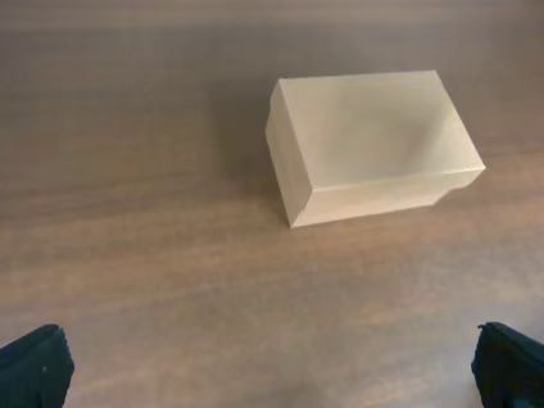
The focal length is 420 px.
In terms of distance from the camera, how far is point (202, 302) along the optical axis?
0.427m

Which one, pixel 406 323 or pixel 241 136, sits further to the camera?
pixel 241 136

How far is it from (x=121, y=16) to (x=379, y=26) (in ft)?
1.267

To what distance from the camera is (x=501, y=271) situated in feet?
1.644

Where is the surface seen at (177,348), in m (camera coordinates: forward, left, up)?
(0.404, 0.091, -0.139)

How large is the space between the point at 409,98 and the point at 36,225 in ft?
1.374

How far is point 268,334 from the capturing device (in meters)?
0.424

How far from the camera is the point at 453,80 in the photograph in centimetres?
62.9

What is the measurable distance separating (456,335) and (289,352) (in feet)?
0.623

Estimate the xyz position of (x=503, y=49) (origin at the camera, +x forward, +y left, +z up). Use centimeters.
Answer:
(68.3, -38.8, 25.9)

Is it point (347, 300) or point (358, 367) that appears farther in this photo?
point (347, 300)

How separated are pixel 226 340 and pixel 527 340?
14.30 inches

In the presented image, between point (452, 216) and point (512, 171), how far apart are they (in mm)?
133

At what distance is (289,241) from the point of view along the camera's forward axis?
18.53 inches

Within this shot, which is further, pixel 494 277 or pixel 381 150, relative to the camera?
pixel 494 277

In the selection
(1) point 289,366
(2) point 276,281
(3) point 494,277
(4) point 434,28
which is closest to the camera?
(1) point 289,366

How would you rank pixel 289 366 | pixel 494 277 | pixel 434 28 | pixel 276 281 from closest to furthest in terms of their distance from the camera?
pixel 289 366
pixel 276 281
pixel 494 277
pixel 434 28

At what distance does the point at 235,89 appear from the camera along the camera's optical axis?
548 millimetres

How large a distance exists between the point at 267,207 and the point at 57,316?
0.788 feet

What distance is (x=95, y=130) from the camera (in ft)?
1.603

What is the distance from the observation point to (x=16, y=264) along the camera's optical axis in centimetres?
41.1

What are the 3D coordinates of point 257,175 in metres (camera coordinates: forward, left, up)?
(0.499, 0.017, 0.034)

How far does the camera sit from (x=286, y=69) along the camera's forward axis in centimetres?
57.9
